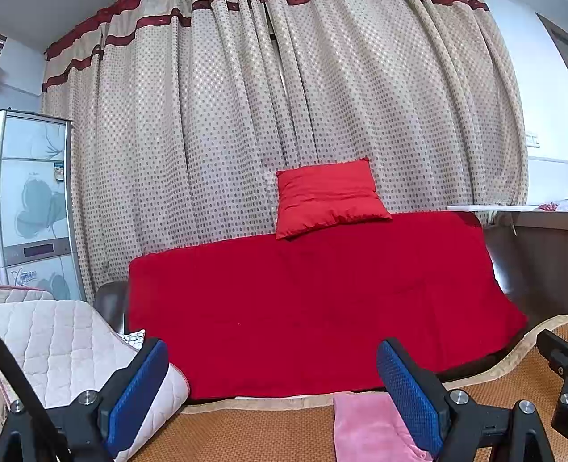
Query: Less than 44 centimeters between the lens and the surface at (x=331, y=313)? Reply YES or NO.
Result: NO
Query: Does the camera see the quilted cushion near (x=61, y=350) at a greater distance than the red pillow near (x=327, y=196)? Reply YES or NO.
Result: NO
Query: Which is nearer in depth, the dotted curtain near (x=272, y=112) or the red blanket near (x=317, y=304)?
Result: red blanket
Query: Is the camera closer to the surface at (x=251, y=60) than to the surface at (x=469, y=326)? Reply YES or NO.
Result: NO
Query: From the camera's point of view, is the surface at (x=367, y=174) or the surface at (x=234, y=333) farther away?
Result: surface at (x=367, y=174)
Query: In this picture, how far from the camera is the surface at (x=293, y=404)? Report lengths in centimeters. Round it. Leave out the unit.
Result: 60
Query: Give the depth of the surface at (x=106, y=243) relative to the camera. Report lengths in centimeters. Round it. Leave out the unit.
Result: 116
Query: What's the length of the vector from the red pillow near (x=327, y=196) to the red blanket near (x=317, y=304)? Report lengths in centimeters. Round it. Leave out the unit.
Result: 40
